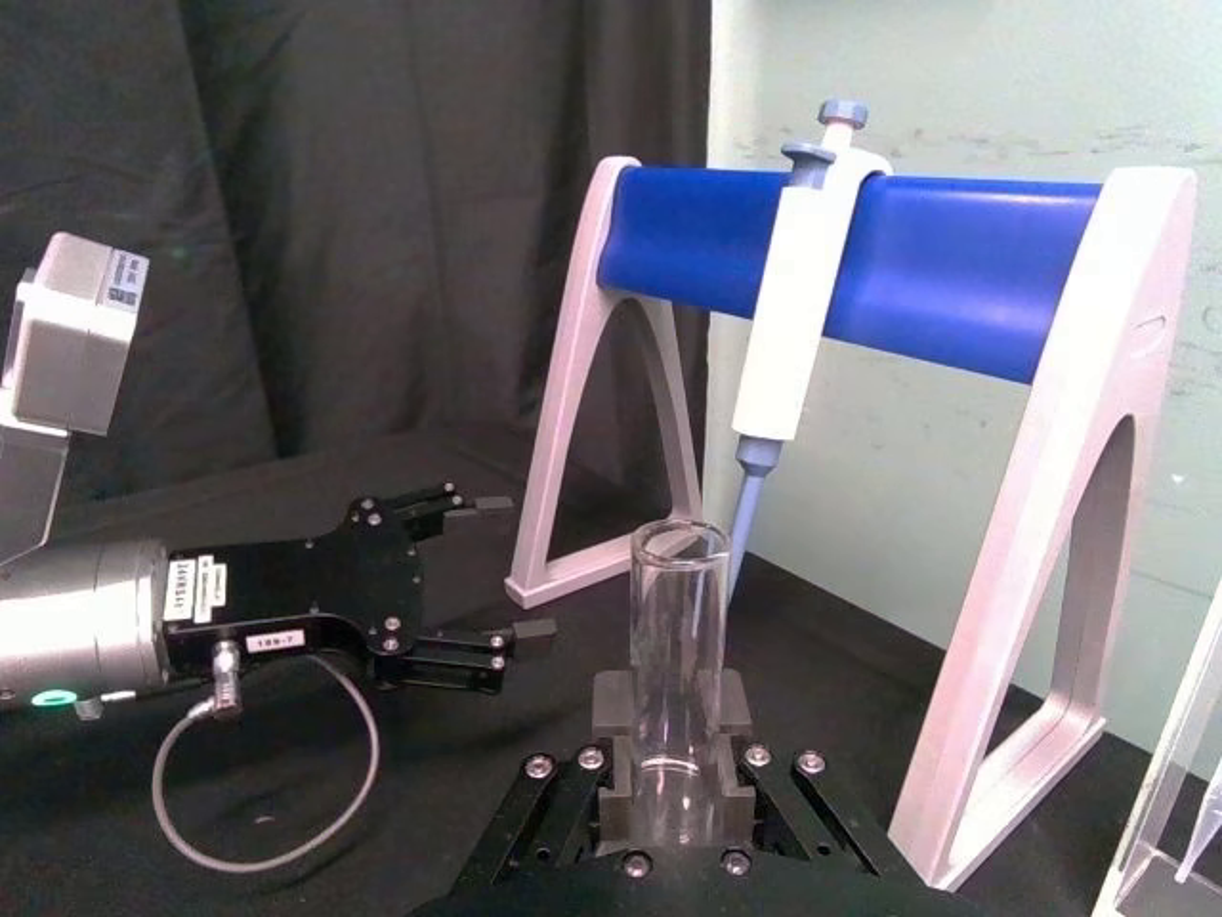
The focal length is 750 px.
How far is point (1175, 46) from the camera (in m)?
0.52
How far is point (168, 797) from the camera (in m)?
0.35
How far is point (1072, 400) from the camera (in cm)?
24.5
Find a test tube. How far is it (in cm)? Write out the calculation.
Location: (680, 558)
Opposite edges: (634, 682), (718, 682)
Span in pixels = 718 - 634 = 84 px
Real span ~ 1.6 cm
Depth = focal length * real span / span in pixels = 750 * 1.6 / 84 = 14.3 cm
